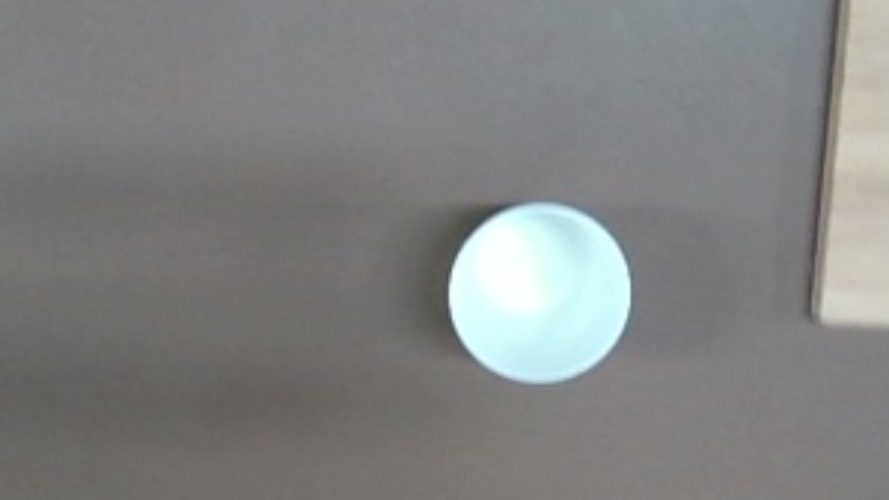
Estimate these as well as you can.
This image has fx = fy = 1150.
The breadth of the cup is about 8.1 centimeters.
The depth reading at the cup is 56.2 centimeters.
